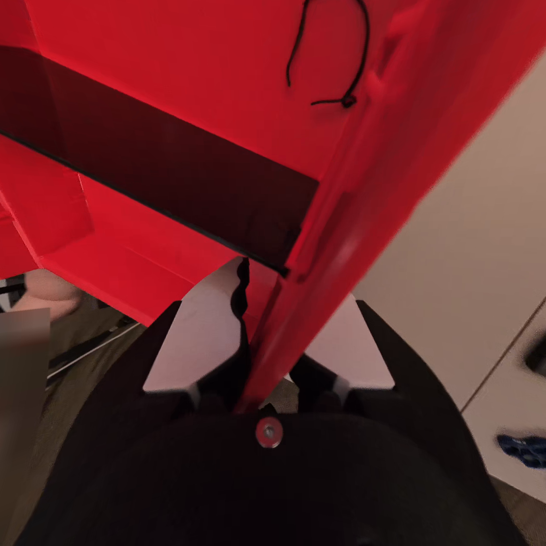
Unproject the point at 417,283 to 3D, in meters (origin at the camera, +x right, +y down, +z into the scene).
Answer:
(0.197, 0.014, 0.311)

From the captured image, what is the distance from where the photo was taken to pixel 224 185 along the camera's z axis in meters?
0.098

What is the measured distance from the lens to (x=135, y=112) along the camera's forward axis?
0.402 feet

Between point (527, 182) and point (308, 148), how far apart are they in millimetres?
293

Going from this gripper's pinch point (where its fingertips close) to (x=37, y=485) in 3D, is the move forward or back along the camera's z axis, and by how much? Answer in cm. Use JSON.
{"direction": "forward", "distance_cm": 20.7}

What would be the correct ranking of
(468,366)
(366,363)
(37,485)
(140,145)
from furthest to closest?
1. (37,485)
2. (468,366)
3. (140,145)
4. (366,363)

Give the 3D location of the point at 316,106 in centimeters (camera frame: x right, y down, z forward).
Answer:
(2.0, -7.5, 10.4)

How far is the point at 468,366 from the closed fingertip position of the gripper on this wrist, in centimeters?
34.4

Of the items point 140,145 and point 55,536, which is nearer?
point 55,536

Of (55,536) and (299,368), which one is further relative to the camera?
(299,368)

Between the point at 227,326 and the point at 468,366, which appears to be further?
the point at 468,366

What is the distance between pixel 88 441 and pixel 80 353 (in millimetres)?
568

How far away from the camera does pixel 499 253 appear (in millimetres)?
273

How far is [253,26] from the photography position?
9.7 cm

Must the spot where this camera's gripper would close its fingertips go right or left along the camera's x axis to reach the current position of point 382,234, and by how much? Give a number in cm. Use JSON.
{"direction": "right", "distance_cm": 2.1}

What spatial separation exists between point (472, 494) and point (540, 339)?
1.242 ft

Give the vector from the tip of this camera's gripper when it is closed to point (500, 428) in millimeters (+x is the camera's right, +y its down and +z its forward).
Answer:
(332, 233, 188)

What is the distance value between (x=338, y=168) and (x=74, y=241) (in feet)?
0.770

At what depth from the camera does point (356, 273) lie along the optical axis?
0.150 feet

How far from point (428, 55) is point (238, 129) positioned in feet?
0.350

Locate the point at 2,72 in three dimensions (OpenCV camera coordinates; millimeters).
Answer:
(-129, -95, 109)

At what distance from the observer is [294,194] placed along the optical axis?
0.109m

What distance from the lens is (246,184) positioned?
0.105 m

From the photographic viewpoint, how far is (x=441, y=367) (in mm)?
324

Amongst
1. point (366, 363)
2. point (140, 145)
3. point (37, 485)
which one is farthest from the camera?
point (37, 485)

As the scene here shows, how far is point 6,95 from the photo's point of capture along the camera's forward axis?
0.323 ft

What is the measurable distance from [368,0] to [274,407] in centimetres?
84.4
